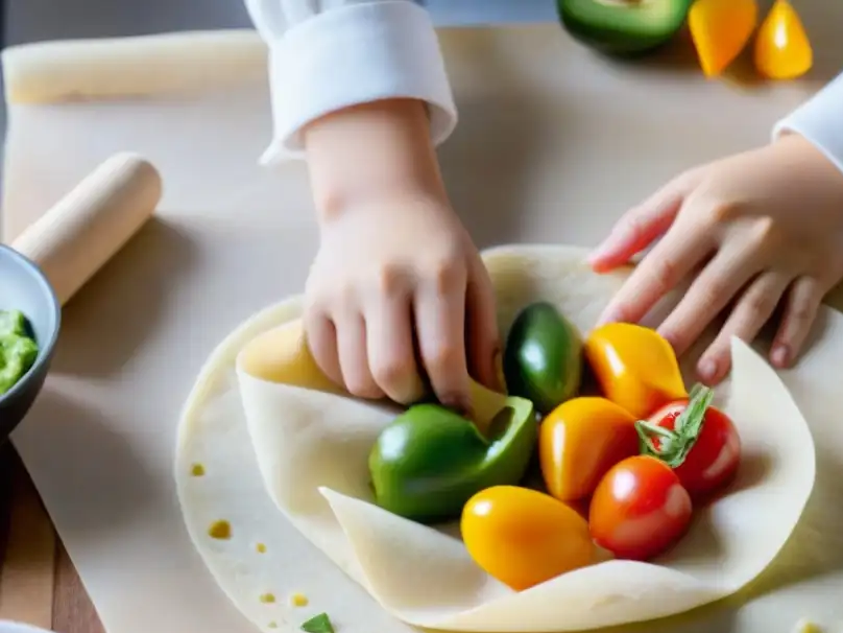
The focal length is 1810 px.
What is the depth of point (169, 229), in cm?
78.9
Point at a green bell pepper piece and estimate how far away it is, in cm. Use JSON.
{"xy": [448, 459], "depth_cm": 66.1}
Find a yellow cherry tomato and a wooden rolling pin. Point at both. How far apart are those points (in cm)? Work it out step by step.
Yellow cherry tomato: pixel (524, 536), depth ≈ 63.7 cm
Wooden rolling pin: pixel (92, 223), depth ≈ 75.5 cm
Difference in the image plane ≈ 21.7 cm
Depth difference = 75.5 − 63.7 = 11.8 cm
Distance = √(difference in the image plane² + depth difference²) = √(21.7² + 11.8²) = 24.7 cm
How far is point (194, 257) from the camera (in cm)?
77.6
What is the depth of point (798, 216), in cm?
76.4
